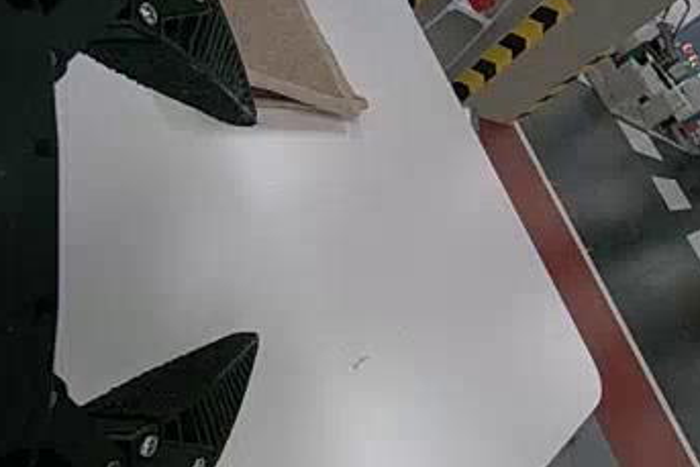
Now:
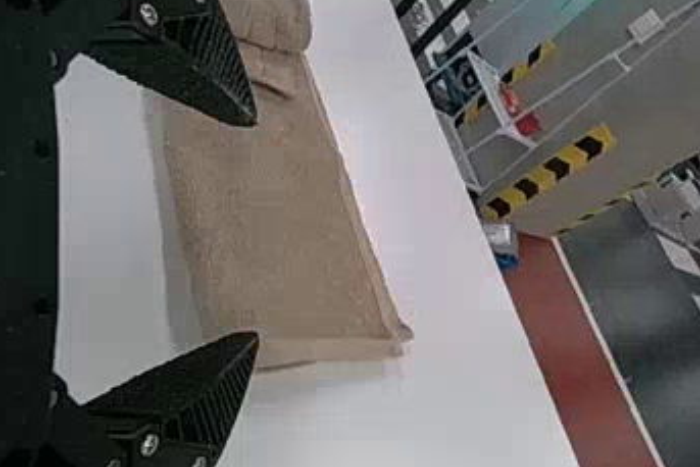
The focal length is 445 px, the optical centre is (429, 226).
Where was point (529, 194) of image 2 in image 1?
[487, 75]
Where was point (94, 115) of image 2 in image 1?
out of view
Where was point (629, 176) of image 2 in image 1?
[586, 49]
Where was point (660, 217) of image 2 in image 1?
[619, 103]
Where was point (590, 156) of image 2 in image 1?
[546, 27]
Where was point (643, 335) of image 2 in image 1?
[604, 212]
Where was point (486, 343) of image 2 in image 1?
[440, 133]
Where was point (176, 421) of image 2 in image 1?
on the gripper
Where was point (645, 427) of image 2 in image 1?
[606, 289]
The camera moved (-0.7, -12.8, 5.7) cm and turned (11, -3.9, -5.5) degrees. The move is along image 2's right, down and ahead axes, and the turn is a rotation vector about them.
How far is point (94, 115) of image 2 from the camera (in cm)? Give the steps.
In image 1: out of view, so can't triangulate
Depth ≈ 29.0 cm
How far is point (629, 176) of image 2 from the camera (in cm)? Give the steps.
In image 1: (586, 49)
Lens distortion: small
Without the rotation = (586, 49) rotated by (-11, 3.9, 5.5) degrees = (624, 155)
Disparity in y = 155 - 176 = -21 px
Pixels from centre = 155 - 226 = -71 px
Depth = (focal length × move down - pixels from centre × move ahead) / disparity = (445 × (-12.8) - (-71) × 5.7) / (-21) = (-5696 - (-404.7)) / (-21) = -5291.3 / (-21) = 252.0 cm
